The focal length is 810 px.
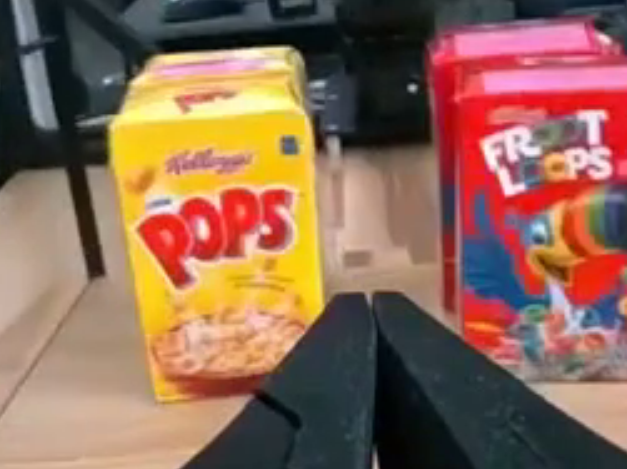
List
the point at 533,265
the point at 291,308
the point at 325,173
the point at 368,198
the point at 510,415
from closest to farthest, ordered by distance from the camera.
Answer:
the point at 510,415, the point at 533,265, the point at 291,308, the point at 368,198, the point at 325,173

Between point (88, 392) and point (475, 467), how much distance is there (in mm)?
311

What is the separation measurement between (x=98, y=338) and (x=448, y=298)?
0.169 metres

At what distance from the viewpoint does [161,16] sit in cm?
117.1

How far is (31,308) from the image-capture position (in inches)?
20.65

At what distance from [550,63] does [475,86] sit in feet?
0.112

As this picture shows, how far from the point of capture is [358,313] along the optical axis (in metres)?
0.098

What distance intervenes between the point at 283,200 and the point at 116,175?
6.2 centimetres

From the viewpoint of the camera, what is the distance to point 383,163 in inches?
28.14

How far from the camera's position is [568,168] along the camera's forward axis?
278 millimetres

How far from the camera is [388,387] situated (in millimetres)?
87

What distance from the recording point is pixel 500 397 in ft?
0.248

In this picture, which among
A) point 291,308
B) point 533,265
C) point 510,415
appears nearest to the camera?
point 510,415

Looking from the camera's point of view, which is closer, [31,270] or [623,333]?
[623,333]

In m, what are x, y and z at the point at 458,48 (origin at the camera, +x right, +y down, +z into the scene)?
(0.060, -0.077, 0.336)

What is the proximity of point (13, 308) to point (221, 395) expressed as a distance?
0.245 m

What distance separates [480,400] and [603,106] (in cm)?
21.7

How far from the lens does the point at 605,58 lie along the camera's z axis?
0.939 feet

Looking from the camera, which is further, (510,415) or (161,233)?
(161,233)

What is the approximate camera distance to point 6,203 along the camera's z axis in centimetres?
70.7

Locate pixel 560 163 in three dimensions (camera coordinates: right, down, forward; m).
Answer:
(0.084, -0.024, 0.277)

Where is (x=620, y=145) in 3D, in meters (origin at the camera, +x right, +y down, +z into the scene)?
(0.103, -0.030, 0.274)

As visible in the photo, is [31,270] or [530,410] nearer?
[530,410]
